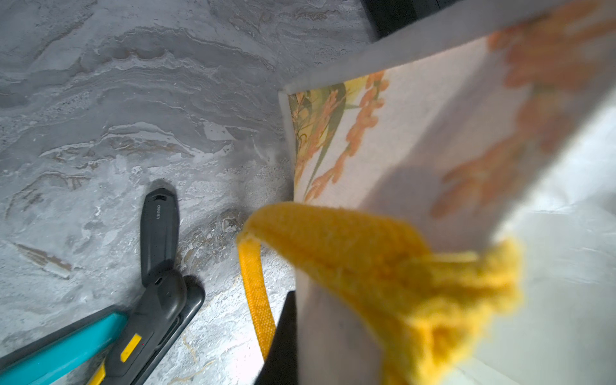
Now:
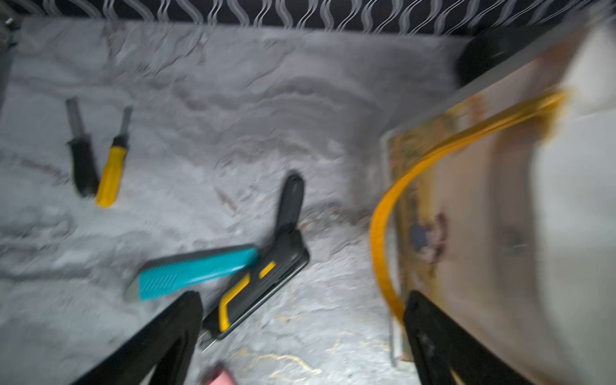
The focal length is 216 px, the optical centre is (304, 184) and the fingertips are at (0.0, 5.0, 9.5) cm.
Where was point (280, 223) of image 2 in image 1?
[147, 267]
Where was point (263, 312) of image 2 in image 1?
[154, 382]
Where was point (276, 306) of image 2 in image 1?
[171, 369]
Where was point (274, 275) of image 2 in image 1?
[145, 348]
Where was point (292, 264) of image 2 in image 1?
[174, 320]
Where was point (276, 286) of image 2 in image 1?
[161, 350]
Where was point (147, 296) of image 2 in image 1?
out of view
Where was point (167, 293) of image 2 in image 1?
out of view
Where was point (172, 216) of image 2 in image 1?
out of view
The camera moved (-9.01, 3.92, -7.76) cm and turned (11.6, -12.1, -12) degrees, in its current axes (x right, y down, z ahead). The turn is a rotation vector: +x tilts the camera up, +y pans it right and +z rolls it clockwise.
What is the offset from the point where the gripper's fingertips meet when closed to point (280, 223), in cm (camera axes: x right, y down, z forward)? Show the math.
In image 1: (147, 267)
Lens distortion: small
Corrected for the turn = (147, 267) rotated by (-11.6, 12.1, 12) degrees = (182, 277)
Parallax in x = 182 − 280 = -98 px
Pixels from centre = 182 − 304 = -122 px
Depth = (focal length × move right − pixels from centre × move ahead) ÷ parallax = (216 × (-9.01) − (-122) × (-7.76)) ÷ (-98) = (-1946.16 − 946.72) ÷ (-98) = -2892.88 ÷ (-98) = 29.5 cm
Right of the camera ≈ -3.3 cm
Down from the camera ≈ 5.0 cm
Offset = (right, down, depth) − fingertips = (-3.3, 5.0, 29.5) − (0.0, 5.0, 9.5) = (-3.3, 0.0, 20.0) cm
If I closed now, would that point be between the fingertips? no
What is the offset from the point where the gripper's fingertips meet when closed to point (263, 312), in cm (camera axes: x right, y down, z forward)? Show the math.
In image 1: (154, 382)
Lens distortion: small
Corrected for the turn = (154, 382) rotated by (-11.6, 12.1, 12) degrees = (149, 404)
Parallax in x = 149 − 263 = -114 px
Pixels from centre = 149 − 304 = -155 px
Depth = (focal length × move right − pixels from centre × move ahead) ÷ parallax = (216 × (-9.01) − (-155) × (-7.76)) ÷ (-114) = (-1946.16 − 1202.8) ÷ (-114) = -3148.96 ÷ (-114) = 27.6 cm
Right of the camera ≈ -5.2 cm
Down from the camera ≈ 15.4 cm
Offset = (right, down, depth) − fingertips = (-5.2, 15.4, 27.6) − (0.0, 5.0, 9.5) = (-5.2, 10.4, 18.1) cm
If I closed now, would that point be between the fingertips? no
